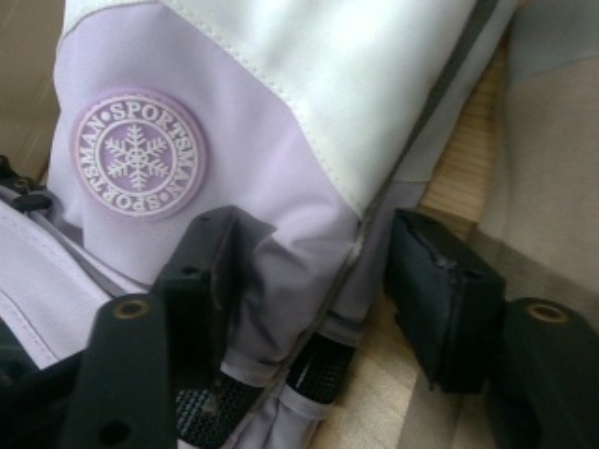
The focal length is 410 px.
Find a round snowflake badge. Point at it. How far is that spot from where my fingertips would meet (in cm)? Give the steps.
Where the fingertips would meet: pixel (304, 247), depth ≈ 11.2 cm
Round snowflake badge: pixel (137, 156), depth ≈ 9.4 cm
Ahead = object depth − fingertip depth = 9.4 − 11.2 = -1.8 cm
Right of the fingertips ≈ -4.0 cm
Down from the fingertips ≈ -2.2 cm
Straight-line distance = √(ahead² + right² + down²) = √((-1.8)² + (-4.0)² + (-2.2)²) = 4.9 cm
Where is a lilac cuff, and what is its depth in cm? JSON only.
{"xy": [270, 232], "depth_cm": 9.1}
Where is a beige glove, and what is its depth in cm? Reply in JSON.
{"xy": [588, 169], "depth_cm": 8.1}
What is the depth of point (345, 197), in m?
0.086
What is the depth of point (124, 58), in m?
0.090
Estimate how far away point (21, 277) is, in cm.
9.9
